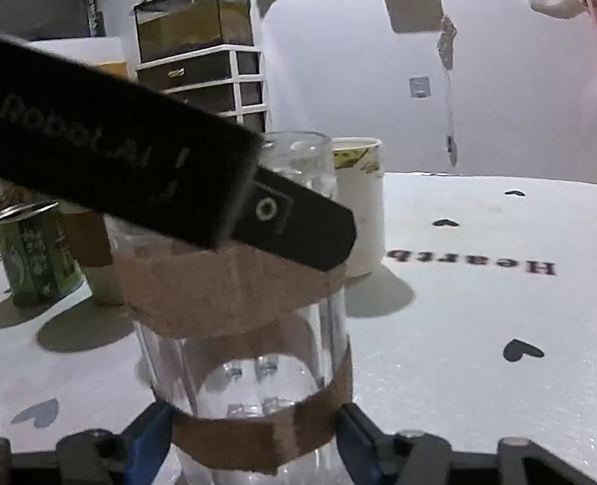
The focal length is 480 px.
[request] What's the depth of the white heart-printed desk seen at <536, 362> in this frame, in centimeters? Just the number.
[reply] 23.0
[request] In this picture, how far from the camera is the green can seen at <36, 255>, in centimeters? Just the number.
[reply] 35.8
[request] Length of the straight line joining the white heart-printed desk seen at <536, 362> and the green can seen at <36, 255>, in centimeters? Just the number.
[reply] 37.4
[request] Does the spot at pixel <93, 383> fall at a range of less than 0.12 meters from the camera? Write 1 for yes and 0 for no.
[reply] 0
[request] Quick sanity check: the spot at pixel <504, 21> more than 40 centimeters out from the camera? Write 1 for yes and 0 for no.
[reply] 1
